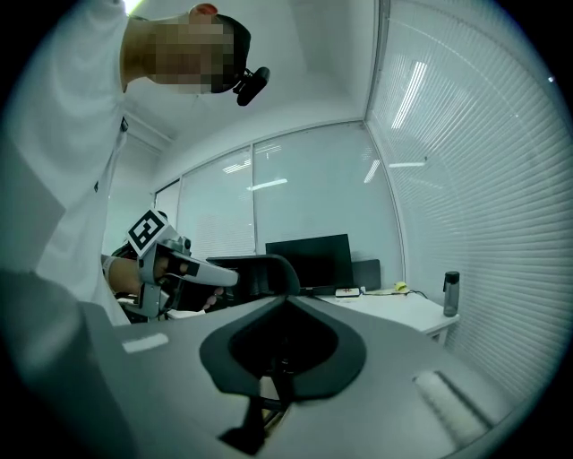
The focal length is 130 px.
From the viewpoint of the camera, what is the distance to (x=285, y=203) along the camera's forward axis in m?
1.255

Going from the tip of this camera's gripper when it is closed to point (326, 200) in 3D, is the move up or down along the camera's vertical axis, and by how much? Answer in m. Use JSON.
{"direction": "up", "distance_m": 0.316}

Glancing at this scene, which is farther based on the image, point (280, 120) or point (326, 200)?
point (280, 120)

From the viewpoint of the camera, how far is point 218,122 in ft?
5.978

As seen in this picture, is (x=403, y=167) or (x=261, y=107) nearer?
(x=403, y=167)

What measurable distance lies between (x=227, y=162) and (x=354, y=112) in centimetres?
168.3

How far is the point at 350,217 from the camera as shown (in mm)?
1072

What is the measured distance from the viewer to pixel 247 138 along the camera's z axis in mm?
1539

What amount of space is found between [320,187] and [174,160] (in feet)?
9.219

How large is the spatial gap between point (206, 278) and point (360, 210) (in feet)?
3.903

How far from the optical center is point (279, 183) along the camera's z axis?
1300 millimetres

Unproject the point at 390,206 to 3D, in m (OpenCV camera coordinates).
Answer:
(0.912, -0.202, 0.977)

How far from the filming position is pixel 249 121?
1.597m

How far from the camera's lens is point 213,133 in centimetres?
179.5

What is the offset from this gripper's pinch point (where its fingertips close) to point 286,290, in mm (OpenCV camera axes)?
(15, 141, 312)

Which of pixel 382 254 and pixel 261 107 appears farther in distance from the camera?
pixel 261 107

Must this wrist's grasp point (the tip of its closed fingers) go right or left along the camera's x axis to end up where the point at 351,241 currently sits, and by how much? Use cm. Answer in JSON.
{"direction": "right", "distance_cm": 55.9}

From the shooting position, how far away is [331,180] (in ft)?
3.795

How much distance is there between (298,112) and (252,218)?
1457 millimetres

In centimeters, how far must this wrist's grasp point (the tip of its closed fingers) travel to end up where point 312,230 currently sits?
107.4

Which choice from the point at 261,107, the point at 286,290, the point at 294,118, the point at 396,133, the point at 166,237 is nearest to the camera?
the point at 166,237

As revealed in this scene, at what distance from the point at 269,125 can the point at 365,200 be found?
146.3 cm

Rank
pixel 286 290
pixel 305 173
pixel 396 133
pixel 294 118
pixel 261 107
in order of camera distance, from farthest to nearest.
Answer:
pixel 261 107 → pixel 294 118 → pixel 305 173 → pixel 396 133 → pixel 286 290

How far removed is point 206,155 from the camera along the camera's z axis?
1.733m

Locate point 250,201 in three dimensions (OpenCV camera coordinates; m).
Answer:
(-0.355, -0.301, 1.368)

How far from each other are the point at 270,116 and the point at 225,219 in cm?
147.3

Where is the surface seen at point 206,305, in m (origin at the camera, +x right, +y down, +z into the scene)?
(-0.133, 0.129, 0.196)
